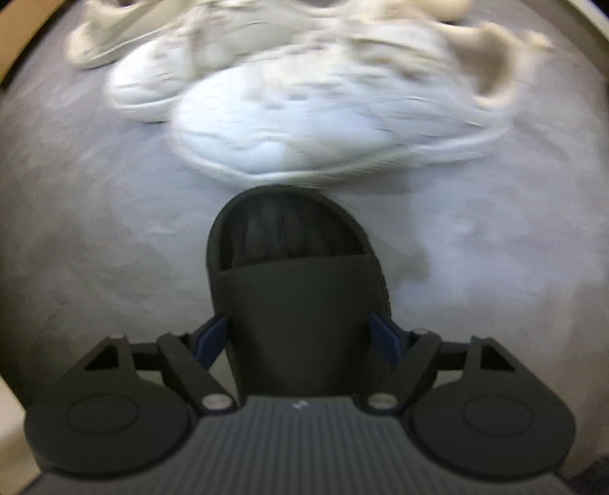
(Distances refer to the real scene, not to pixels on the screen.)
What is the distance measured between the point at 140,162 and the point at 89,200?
8.0 cm

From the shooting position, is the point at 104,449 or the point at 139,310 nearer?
the point at 104,449

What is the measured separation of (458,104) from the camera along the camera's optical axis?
14.6 cm

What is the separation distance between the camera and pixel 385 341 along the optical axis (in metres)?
0.12

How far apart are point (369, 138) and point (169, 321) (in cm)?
21.9

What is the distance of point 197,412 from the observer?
0.193ft

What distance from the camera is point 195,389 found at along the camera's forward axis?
0.06m

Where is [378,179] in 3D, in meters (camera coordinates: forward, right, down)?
(0.224, 0.064, -0.062)

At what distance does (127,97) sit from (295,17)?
172 mm

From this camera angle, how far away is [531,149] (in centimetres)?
21.6

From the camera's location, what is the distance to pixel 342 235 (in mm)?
177

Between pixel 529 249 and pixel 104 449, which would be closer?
pixel 104 449

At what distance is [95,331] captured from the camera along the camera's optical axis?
9.04 inches

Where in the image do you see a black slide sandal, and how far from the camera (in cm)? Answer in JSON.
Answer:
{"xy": [295, 281], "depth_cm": 14.2}

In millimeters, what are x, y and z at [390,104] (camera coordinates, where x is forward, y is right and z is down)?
(151, 55, -92)

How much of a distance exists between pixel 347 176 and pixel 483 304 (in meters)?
0.16

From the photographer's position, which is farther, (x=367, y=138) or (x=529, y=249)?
(x=529, y=249)

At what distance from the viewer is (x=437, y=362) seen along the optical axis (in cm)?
8.0
